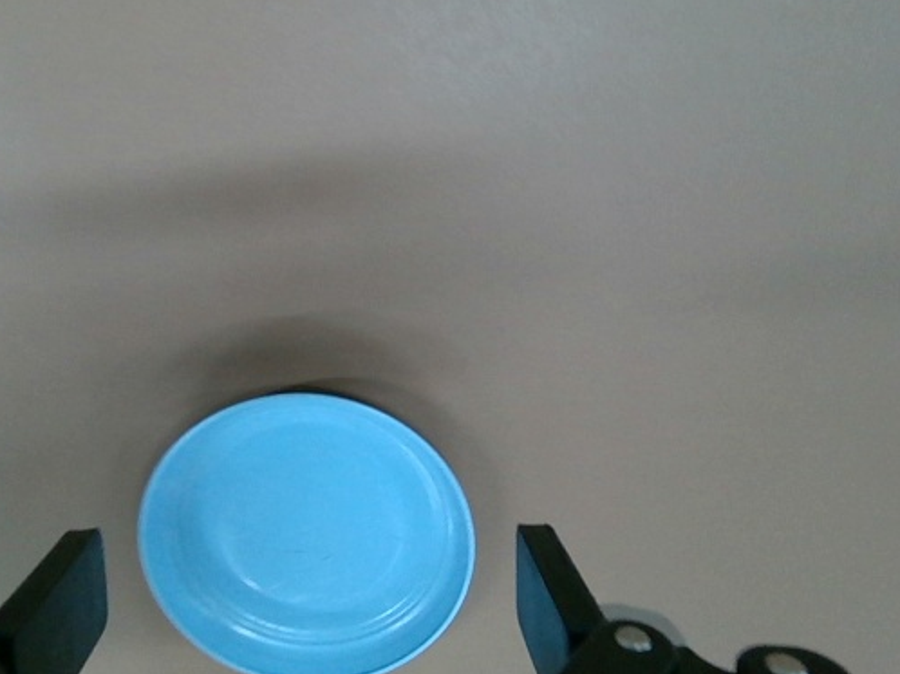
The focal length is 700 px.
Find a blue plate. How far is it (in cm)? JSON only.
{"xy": [309, 546], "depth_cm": 43.2}
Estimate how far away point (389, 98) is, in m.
0.37
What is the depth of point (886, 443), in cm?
40.4
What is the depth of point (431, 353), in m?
0.40
